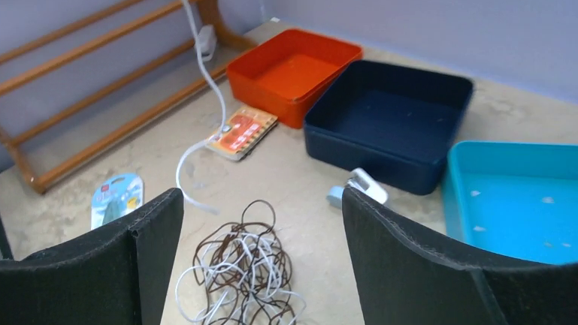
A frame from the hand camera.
The navy tray at (384, 119) lies roughly 409mm from the fingertips.
The remaining forward travel before the fingers are even with the teal tray at (510, 183) is 139mm.
The side of the gripper that the teal tray at (510, 183) is on is the right.
